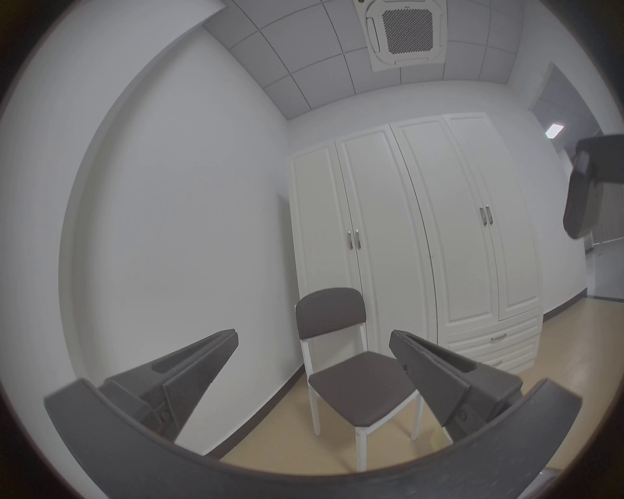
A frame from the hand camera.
Tell me the distance from the viewpoint to pixel (269, 137). In m, please.
1.462
Please identify which of pixel (278, 386) and pixel (413, 221) is nearest the camera.
pixel (413, 221)
Along the viewing direction, how far away is pixel (433, 141) (m)?
0.797
Is it more than 1 m from the camera to pixel (368, 368)?
no
What depth would a depth sensor at the camera report for pixel (337, 185) (m)?
1.023
Please determine how far apart pixel (368, 368) and pixel (277, 185) are. In m, please.
1.516
what is distance of pixel (277, 185) to the camera
In m, please.
1.476
